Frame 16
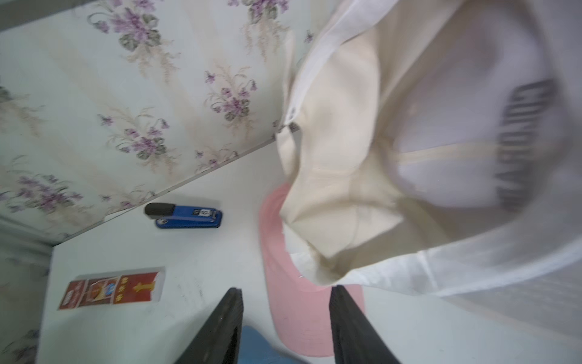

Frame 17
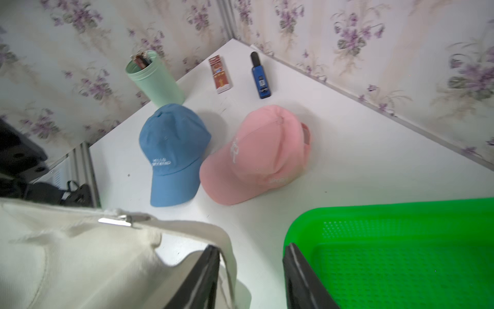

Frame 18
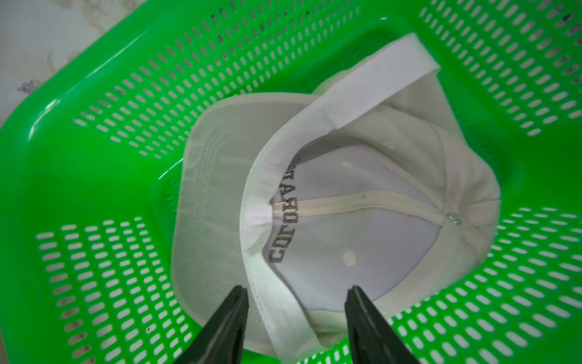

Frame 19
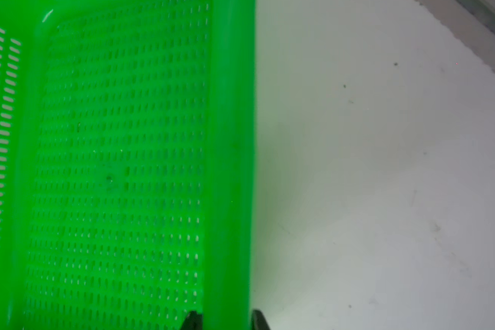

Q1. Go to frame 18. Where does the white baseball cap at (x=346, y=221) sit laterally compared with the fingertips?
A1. Close to 35 millimetres to the right.

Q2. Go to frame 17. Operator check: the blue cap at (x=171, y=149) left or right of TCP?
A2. Left, as far as I can tell.

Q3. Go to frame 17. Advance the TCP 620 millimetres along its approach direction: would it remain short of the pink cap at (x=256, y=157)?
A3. Nope

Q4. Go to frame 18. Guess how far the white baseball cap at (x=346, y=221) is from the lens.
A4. Depth: 138 millimetres.

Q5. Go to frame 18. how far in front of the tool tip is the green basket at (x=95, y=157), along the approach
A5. Approx. 85 millimetres.

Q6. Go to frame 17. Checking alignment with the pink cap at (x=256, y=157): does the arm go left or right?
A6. Confirmed: right.

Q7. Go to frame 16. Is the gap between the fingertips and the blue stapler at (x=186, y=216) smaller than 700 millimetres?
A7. Yep

